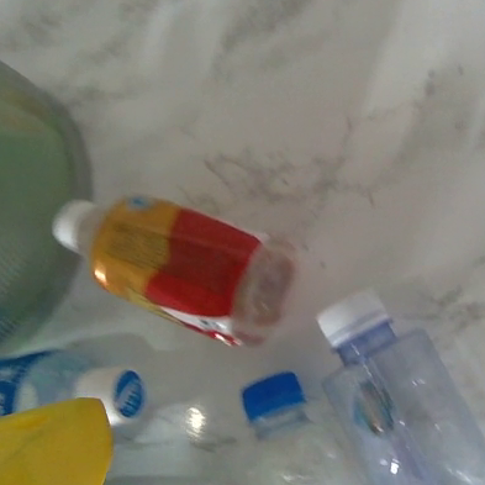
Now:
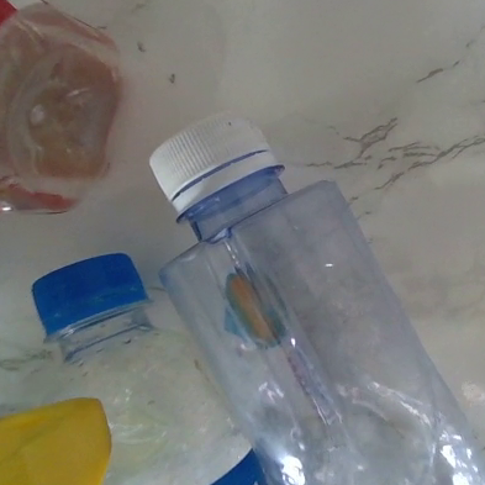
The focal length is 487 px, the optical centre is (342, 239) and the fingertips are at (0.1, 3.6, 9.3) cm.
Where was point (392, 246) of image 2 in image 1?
[462, 370]
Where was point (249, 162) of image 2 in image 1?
[374, 318]
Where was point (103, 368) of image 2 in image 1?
[281, 444]
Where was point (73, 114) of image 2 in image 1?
[269, 287]
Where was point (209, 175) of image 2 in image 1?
[351, 326]
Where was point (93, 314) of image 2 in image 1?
[276, 409]
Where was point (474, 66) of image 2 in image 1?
out of view
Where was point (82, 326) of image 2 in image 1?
[269, 417]
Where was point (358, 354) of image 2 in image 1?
[441, 442]
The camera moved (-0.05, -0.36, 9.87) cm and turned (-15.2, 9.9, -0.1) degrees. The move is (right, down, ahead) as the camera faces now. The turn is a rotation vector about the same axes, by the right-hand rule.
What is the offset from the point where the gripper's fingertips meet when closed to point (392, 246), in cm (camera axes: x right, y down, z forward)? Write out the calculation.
Match in image 1: (462, 370)
Lens distortion: small
Without the rotation = (462, 370) rotated by (15.2, -9.9, 0.1) degrees = (372, 236)
Shift in x = 372 − 392 = -20 px
Pixels from centre = 372 − 342 = 30 px
Depth = (focal length × move right − pixels from centre × move ahead) / shift = (487 × (-0.05) − 30 × 9.87) / (-20) = (-24.35 − 296.1) / (-20) = -320.45 / (-20) = 16.0 cm
Right of the camera = (x − centre x) × depth / focal length = (392 − 342) × 16.0 / 487 = 1.6 cm
Down from the camera = (y − centre y) × depth / focal length = (246 − 239) × 16.0 / 487 = 0.2 cm
Offset = (right, down, depth) − fingertips = (1.6, 0.2, 16.0) − (0.1, 3.6, 9.3) = (1.5, -3.4, 6.7) cm
If I closed now, would that point be between the fingertips? no
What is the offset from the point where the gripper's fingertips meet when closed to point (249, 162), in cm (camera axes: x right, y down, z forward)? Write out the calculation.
Match in image 1: (374, 318)
Lens distortion: small
Without the rotation = (374, 318) rotated by (15.2, -9.9, 0.1) degrees = (289, 188)
Shift in x = 289 − 249 = 40 px
Pixels from centre = 289 − 342 = -53 px
Depth = (focal length × move right − pixels from centre × move ahead) / shift = (487 × (-0.05) − (-53) × 9.87) / 40 = (-24.35 − (-523.11)) / 40 = 498.76 / 40 = 12.5 cm
Right of the camera = (x − centre x) × depth / focal length = (249 − 342) × 12.5 / 487 = -2.4 cm
Down from the camera = (y − centre y) × depth / focal length = (162 − 239) × 12.5 / 487 = -2.0 cm
Offset = (right, down, depth) − fingertips = (-2.4, -2.0, 12.5) − (0.1, 3.6, 9.3) = (-2.5, -5.6, 3.2) cm
If I closed now, would that point be between the fingertips? no
